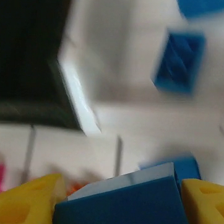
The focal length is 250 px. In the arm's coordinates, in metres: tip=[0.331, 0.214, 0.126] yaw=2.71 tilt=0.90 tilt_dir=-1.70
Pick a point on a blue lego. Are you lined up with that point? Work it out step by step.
Blue lego: pixel (126, 211)
Going straight down, the gripper lands at: (125, 190)
Gap right in the image ≈ 0.010 m
Gap up in the image ≈ -0.007 m
Image right, in the arm's axes = (cos(yaw), sin(yaw)) = (cos(2.71), sin(2.71)) = (-0.908, 0.418)
Image up, in the arm's axes = (-sin(yaw), cos(yaw)) = (-0.418, -0.908)
Move = gap right × image right + gap up × image up = 0.010 × (-0.908, 0.418) + (-0.007) × (-0.418, -0.908) = (-0.006, 0.011) m
Goal = tip + move = (0.331, 0.214) + (-0.006, 0.011) = (0.325, 0.225) m
Distance to move = √((-0.006)² + 0.011²) = 0.013 m
Lined up (within 0.02 m)? 0.013 < 0.02, so yes
